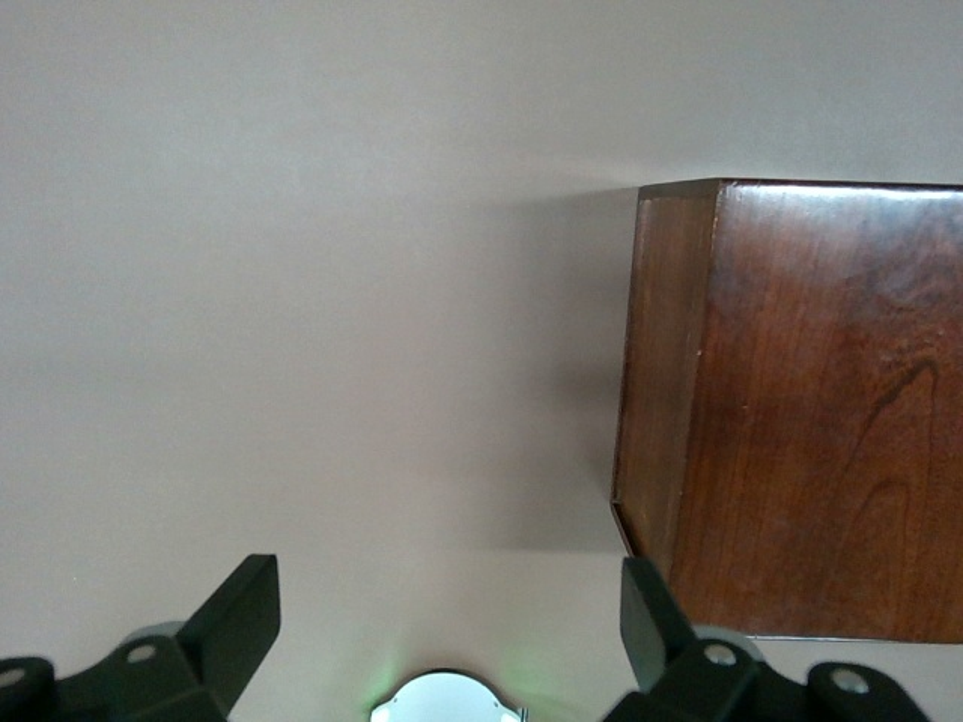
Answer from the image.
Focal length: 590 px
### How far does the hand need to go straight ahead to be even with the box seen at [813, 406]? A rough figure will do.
10 in.

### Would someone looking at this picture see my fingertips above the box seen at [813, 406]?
No.

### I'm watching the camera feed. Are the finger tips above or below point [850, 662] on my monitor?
Above.

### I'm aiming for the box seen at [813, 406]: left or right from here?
Right.

